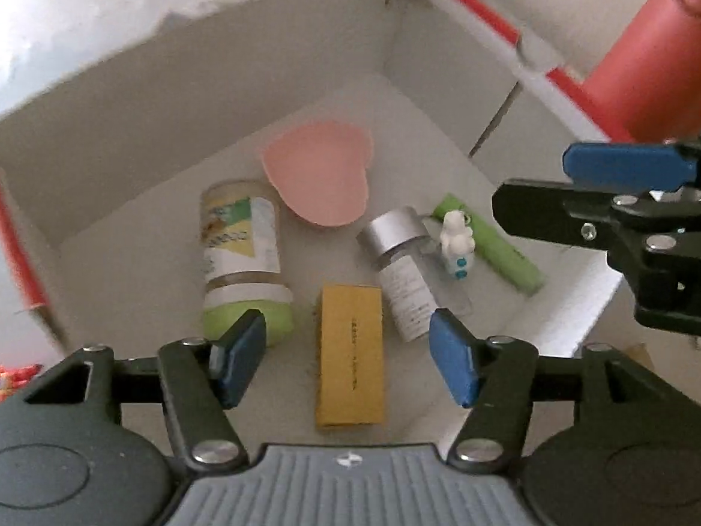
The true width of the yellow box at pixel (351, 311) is 3.0 cm.
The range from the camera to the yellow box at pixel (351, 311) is 21.2 cm.
